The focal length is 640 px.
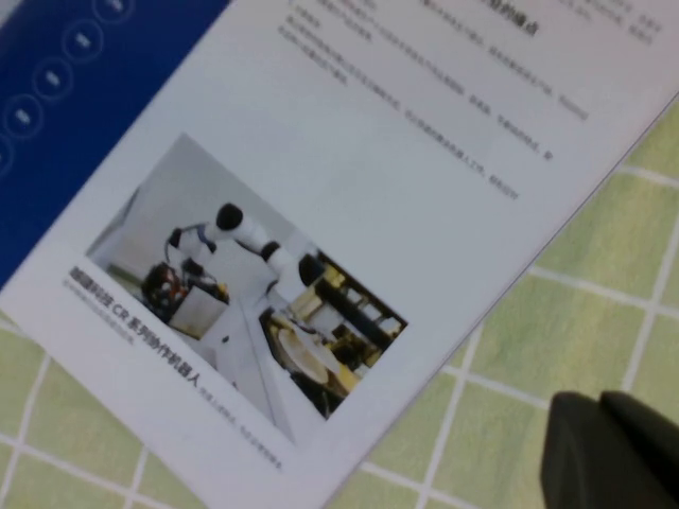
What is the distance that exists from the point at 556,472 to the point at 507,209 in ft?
0.372

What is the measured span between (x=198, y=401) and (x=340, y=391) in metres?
0.050

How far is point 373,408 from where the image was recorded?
0.213 metres

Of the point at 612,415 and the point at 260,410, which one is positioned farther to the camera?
the point at 260,410

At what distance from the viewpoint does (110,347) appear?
0.230m

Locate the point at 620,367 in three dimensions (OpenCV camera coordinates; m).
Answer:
(0.088, 0.031, 0.201)

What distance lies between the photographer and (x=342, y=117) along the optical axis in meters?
0.220

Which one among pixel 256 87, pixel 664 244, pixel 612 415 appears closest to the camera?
pixel 612 415

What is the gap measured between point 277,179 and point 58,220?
8.2cm

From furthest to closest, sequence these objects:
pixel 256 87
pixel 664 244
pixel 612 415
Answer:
pixel 256 87, pixel 664 244, pixel 612 415

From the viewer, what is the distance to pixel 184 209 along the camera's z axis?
227 mm

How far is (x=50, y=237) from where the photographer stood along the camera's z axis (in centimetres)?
23.4

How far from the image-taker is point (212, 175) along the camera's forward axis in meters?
0.226

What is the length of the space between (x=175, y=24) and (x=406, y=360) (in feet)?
0.471

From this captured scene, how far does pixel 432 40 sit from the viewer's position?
0.217 m

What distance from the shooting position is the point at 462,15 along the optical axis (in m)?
0.216

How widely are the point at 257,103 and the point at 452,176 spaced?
73 mm

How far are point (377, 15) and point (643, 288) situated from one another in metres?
0.125

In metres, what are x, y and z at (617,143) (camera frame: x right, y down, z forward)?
(0.089, -0.040, 0.205)

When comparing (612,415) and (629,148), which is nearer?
(612,415)

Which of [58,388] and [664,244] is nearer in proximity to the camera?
[664,244]

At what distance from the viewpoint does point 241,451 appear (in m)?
0.220

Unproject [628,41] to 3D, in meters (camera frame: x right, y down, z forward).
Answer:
(0.093, -0.073, 0.207)
